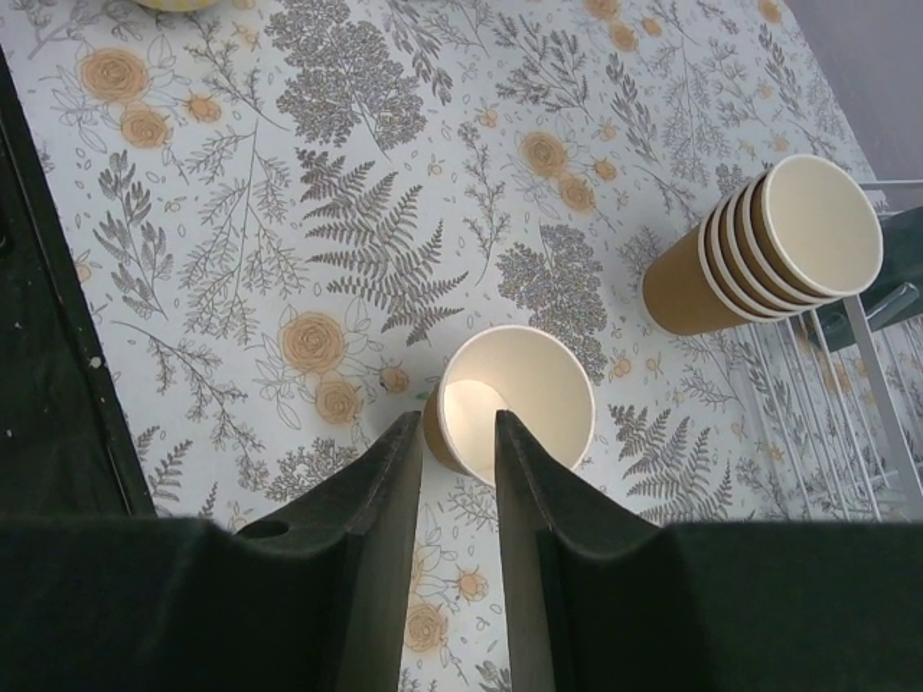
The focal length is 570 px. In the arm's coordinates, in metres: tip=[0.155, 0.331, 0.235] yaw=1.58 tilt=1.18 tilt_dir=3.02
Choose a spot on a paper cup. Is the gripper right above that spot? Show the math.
Paper cup: pixel (815, 219)
Going straight down, the gripper lands at: (355, 477)
Error right in the picture ≈ 0.239 m
Error up in the picture ≈ 0.143 m
Picture right, in the arm's axes = (cos(yaw), sin(yaw)) = (cos(1.58), sin(1.58)) = (-0.009, 1.000)
Picture up, in the arm's axes = (-sin(yaw), cos(yaw)) = (-1.000, -0.009)
Move = error right × picture right + error up × picture up = 0.239 × (-0.009, 1.000) + 0.143 × (-1.000, -0.009) = (-0.145, 0.238) m
Target = tip + move = (0.155, 0.331) + (-0.145, 0.238) = (0.010, 0.569) m
Distance to move = √((-0.145)² + 0.238²) = 0.279 m
Lined up (within 0.02 m)? 0.279 ≥ 0.02, so no
